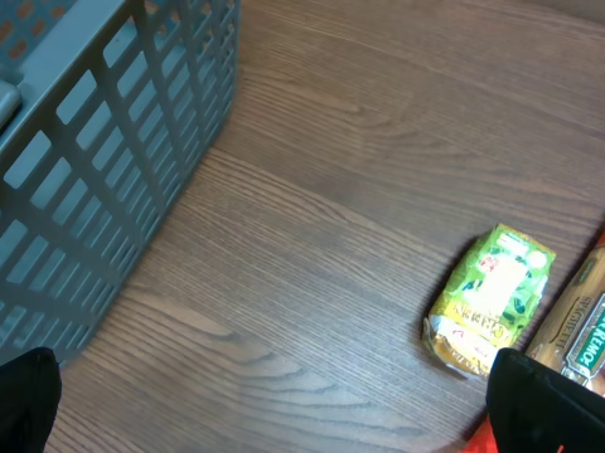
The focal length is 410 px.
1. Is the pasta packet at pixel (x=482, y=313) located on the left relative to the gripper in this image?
No
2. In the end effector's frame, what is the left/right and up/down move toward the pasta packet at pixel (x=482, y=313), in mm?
184 mm right, 147 mm down
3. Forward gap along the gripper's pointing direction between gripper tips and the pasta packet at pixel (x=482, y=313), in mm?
About 209 mm
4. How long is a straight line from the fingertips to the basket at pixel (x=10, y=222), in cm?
About 15.4 cm
